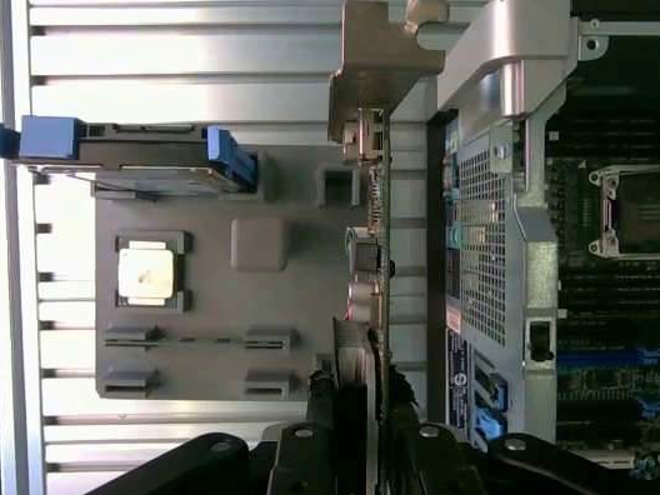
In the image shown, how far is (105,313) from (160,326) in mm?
45

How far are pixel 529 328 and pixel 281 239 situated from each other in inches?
5.22

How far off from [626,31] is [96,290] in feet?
1.304

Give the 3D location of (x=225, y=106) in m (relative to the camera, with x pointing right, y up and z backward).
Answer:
(-0.085, 0.115, -0.403)

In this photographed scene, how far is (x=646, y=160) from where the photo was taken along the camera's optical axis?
15.13 inches

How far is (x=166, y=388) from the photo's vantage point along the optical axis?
15.81 inches

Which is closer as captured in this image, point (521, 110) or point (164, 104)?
point (521, 110)

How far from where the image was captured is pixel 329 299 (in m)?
0.404

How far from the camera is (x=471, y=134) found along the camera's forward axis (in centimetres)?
32.9

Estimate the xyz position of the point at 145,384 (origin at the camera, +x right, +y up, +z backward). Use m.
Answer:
(-0.142, -0.105, -0.380)

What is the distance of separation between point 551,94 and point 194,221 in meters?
0.275

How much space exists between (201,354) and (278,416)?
8.3 cm

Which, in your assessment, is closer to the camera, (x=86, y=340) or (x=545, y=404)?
(x=545, y=404)

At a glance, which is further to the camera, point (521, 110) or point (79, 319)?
point (79, 319)

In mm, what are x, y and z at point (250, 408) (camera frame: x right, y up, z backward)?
(-66, -134, -411)

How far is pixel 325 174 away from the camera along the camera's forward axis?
1.190 feet

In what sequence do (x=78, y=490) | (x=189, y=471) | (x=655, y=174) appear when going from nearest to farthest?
1. (x=189, y=471)
2. (x=655, y=174)
3. (x=78, y=490)

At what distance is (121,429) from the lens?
0.412 metres

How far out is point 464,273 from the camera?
0.341 metres

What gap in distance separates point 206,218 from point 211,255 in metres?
0.031

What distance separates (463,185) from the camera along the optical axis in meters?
0.344

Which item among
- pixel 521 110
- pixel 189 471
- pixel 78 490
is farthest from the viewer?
pixel 78 490

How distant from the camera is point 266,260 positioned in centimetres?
26.1
